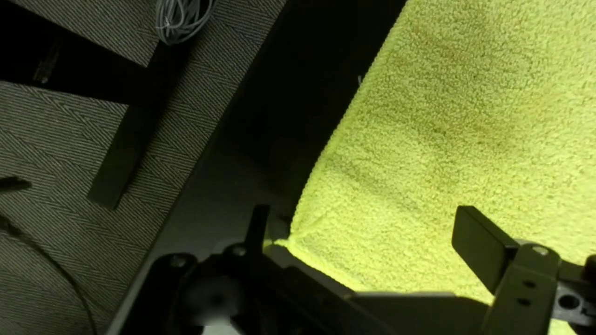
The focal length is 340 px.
Input: distance camera pixel <393, 115>
Output: 18.0cm
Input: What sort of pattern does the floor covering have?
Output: It has a fine zigzag pattern, a bit like herringbone.
Input: Depth to the towel located at <442, 140>, please.
Output: 18.5cm
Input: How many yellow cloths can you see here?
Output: There is one yellow cloth.
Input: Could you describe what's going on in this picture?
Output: A bright yellow cloth lies spread over a dark, flat surface, with black gripper parts reaching in from the bottom edge. To the left, past the edge of the surface, there is a grey floor with dark bars and some cable on it.
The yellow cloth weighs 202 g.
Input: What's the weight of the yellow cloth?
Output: The yellow cloth weighs 202 g.
